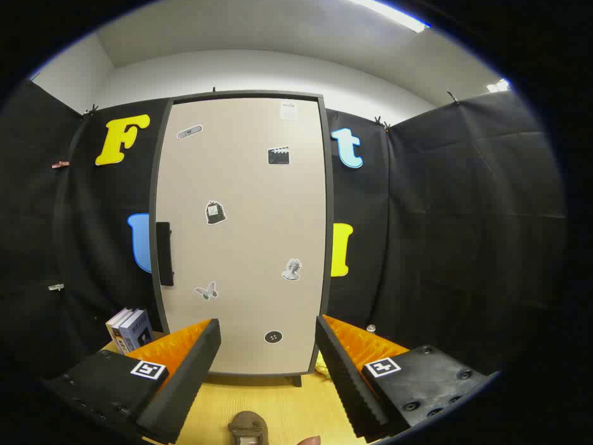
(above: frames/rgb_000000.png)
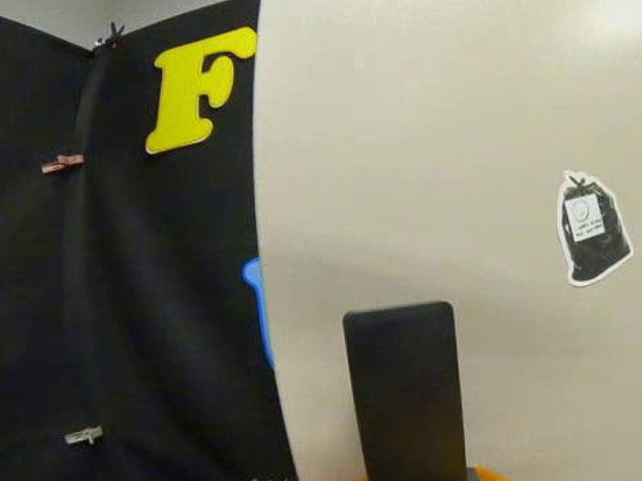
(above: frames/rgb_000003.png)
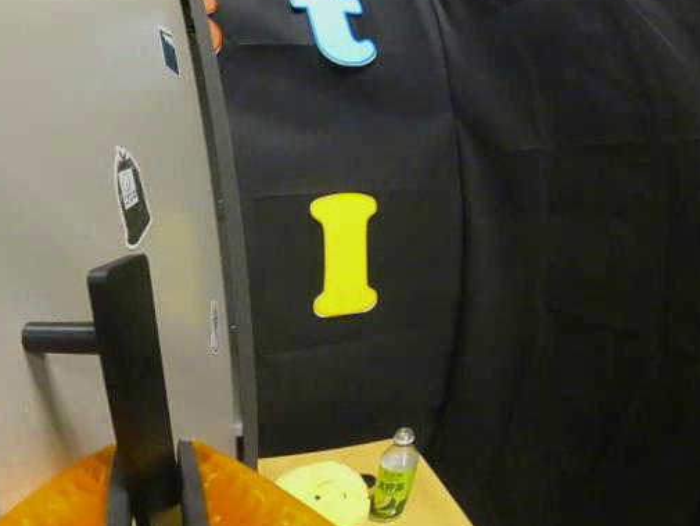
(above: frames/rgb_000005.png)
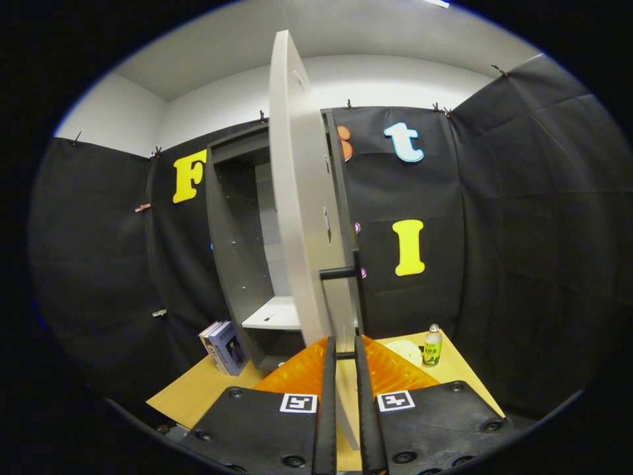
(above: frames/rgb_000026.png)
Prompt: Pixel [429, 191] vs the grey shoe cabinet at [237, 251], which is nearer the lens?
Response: The grey shoe cabinet at [237, 251].

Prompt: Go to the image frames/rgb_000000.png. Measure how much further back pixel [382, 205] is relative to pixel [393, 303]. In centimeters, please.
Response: 14.8 centimeters.

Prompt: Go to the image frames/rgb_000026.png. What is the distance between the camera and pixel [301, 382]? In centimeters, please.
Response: 8.2 centimeters.

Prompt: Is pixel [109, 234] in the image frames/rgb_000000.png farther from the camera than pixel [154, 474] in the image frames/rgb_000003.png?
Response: No.

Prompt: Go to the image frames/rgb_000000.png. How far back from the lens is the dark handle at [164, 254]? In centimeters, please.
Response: 31.4 centimeters.

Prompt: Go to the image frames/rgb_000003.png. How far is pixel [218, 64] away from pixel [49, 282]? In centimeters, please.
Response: 75.9 centimeters.

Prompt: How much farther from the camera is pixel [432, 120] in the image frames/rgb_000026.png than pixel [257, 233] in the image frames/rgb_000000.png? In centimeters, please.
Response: 52.1 centimeters.

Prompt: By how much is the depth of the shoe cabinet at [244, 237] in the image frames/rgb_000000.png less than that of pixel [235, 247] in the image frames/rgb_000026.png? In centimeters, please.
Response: 28.9 centimeters.

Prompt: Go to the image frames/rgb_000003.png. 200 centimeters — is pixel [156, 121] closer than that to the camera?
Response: Yes.

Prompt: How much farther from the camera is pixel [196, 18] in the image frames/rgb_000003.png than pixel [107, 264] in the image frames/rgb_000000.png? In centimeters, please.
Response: 39.3 centimeters.

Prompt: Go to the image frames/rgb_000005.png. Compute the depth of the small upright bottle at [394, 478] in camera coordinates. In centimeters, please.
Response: 57.6 centimeters.

